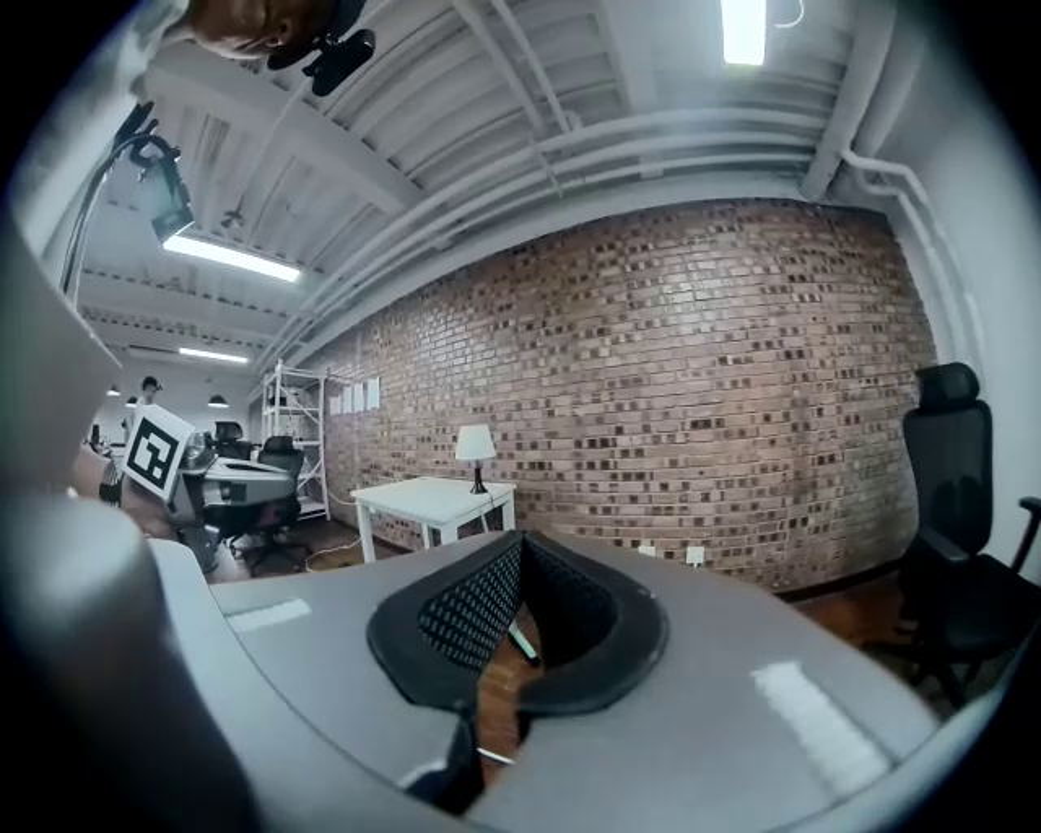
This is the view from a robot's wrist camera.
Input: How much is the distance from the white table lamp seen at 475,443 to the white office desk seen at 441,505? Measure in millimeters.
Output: 351 millimeters
